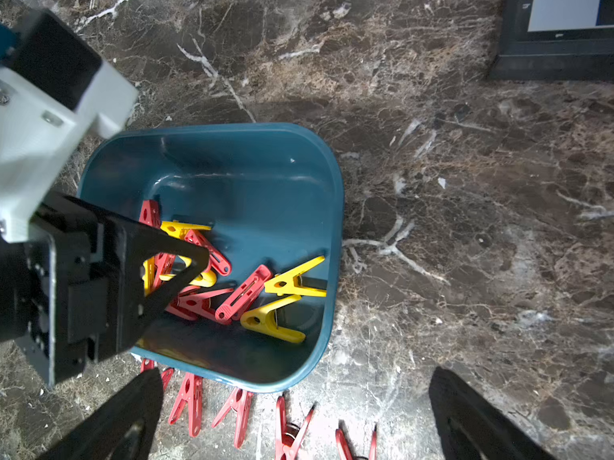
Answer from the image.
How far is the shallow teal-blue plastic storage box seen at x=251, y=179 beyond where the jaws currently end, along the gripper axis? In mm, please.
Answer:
The shallow teal-blue plastic storage box seen at x=251, y=179 is 189 mm ahead.
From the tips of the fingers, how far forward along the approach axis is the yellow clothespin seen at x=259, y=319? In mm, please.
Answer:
About 110 mm, forward only.
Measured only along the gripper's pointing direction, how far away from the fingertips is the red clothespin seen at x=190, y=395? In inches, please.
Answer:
About 3.6 in, forward only.
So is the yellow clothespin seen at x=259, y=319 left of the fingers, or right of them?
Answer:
I'd say left.
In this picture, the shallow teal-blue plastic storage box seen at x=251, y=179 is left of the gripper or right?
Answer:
Left, as far as I can tell.
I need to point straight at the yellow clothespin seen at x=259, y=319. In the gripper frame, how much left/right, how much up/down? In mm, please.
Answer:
The sideways and vertical offset from the gripper's axis to the yellow clothespin seen at x=259, y=319 is 31 mm to the left and 81 mm down.
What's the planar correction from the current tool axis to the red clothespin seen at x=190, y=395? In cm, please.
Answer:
The in-plane displacement from the gripper axis to the red clothespin seen at x=190, y=395 amounts to 9.6 cm to the left and 15.1 cm down.
